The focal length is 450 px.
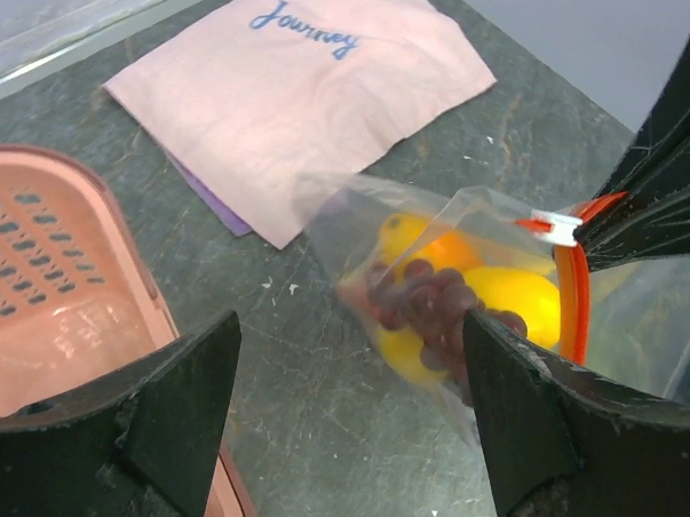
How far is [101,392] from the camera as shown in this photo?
8.3 centimetres

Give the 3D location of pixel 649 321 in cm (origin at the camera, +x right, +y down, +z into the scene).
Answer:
(34.0, 7.1, 48.5)

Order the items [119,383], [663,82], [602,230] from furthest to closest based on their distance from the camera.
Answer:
[663,82] → [602,230] → [119,383]

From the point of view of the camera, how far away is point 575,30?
0.600 meters

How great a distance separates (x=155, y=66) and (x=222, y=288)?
26.1 cm

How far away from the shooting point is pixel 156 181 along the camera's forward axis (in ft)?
1.477

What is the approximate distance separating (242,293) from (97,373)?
5.25 inches

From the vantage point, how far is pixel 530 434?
9.0 cm

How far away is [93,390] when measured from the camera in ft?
0.278

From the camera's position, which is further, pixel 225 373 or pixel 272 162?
pixel 272 162

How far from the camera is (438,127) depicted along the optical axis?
544 millimetres

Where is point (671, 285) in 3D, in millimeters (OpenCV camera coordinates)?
(384, 32, 511)

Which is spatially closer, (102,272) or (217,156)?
(102,272)

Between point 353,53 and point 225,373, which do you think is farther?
point 353,53

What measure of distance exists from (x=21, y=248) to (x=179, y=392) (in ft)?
0.930

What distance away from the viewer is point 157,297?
24.5 cm

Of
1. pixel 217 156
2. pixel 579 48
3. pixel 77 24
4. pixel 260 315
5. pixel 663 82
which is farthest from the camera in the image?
pixel 579 48

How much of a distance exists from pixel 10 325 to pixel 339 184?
0.312 meters

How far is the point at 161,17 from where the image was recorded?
53.7cm

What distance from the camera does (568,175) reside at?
55.1cm

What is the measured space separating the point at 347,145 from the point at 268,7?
0.664 ft

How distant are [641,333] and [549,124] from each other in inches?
11.24

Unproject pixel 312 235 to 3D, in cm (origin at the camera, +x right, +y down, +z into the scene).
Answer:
(-3.2, -2.4, 45.5)
